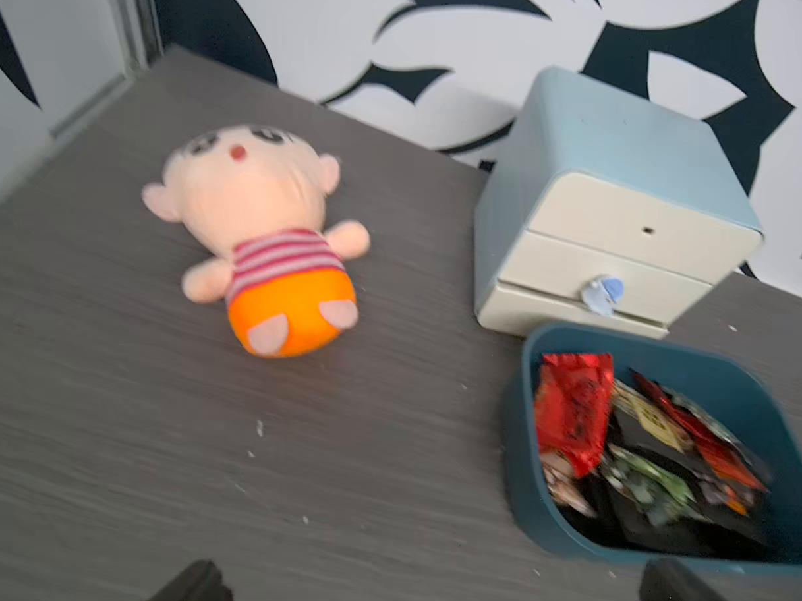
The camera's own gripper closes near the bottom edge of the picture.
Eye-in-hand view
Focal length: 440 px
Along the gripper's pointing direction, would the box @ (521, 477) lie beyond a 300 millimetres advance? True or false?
false

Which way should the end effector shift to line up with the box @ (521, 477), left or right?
right

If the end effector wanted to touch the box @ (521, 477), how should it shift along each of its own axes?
right 68 millimetres, down 128 millimetres, forward 168 millimetres

